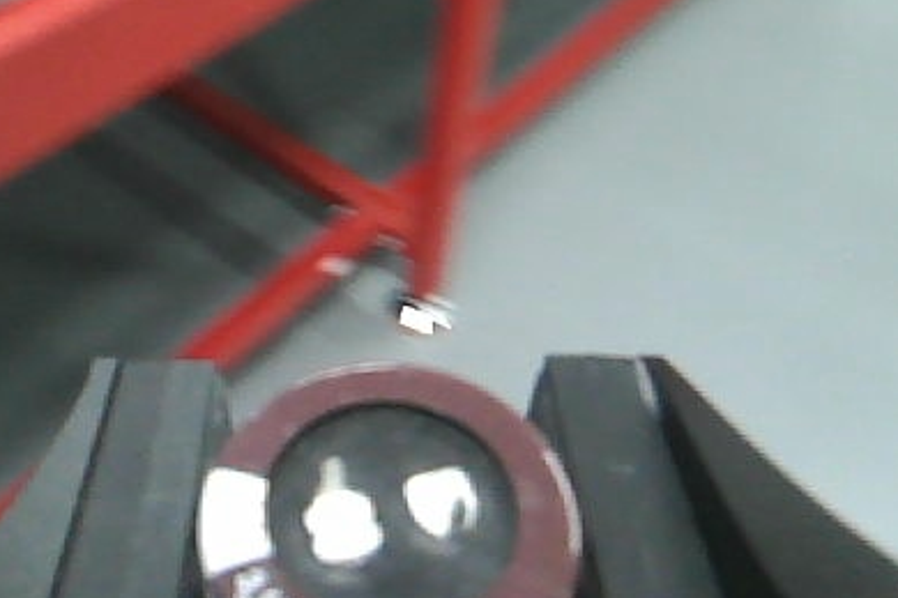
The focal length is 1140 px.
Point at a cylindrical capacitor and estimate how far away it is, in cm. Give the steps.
Position in the image: (390, 530)
Endpoints: (199, 543), (579, 543)
Size in pixels = 579 - 199 = 380 px
Real size ≈ 3.0 cm
Depth = focal length × real size / size in pixels = 1140 × 3.0 / 380 = 9.0 cm
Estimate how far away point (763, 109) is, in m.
1.781
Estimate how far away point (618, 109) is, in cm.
176.3
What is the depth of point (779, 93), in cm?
181.3
